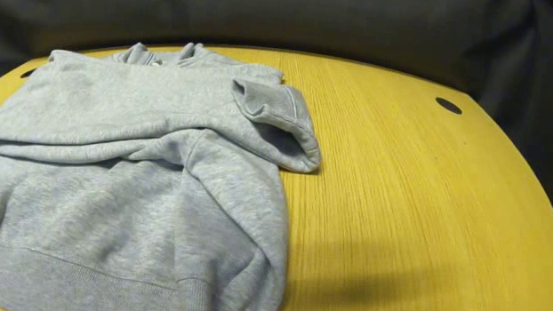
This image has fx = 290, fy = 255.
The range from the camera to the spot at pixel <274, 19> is 20.4 in.
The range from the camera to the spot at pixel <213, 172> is 7.8 in.
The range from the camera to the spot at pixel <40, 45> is 18.6 in.
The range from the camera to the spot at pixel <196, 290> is 4.8 in.
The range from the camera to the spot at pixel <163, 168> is 8.2 in.
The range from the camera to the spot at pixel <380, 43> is 21.8 in.
